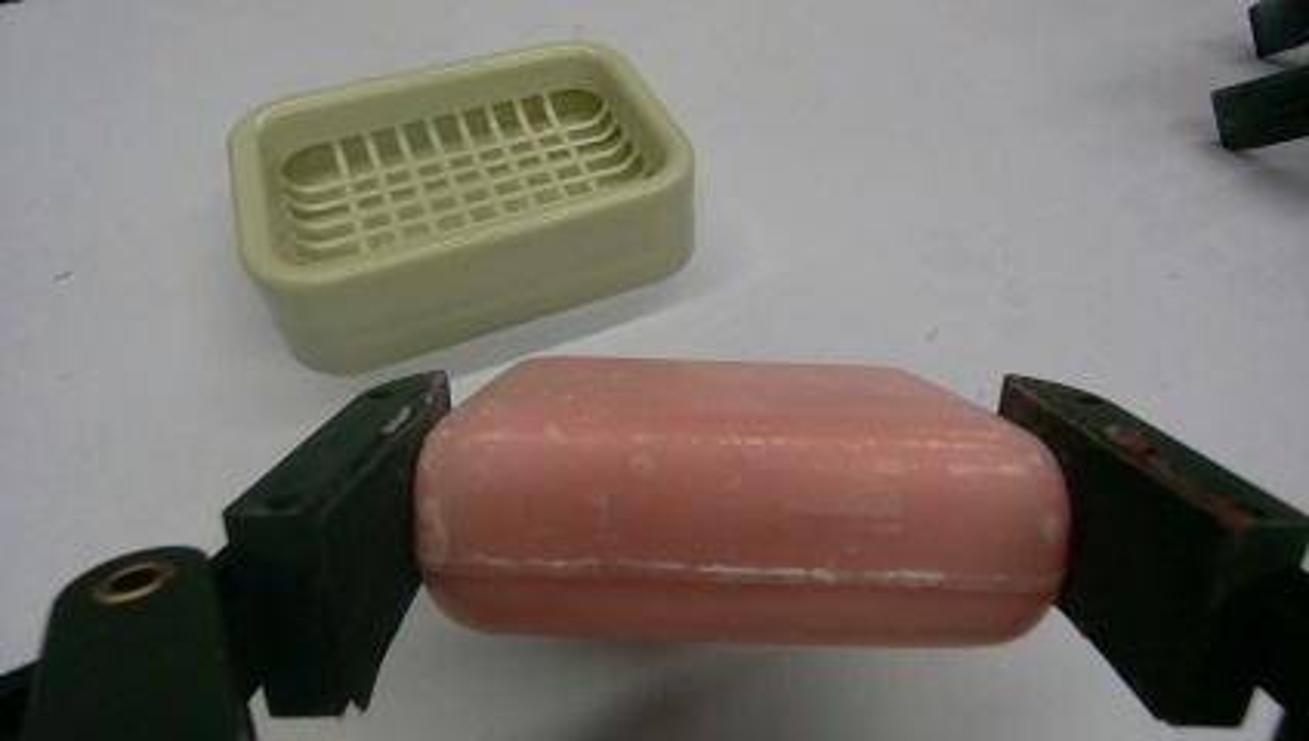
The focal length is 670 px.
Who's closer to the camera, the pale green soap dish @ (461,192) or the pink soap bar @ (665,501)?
pink soap bar
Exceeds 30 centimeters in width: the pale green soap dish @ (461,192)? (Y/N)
N.
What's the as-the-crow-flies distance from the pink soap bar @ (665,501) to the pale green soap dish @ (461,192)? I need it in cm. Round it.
16
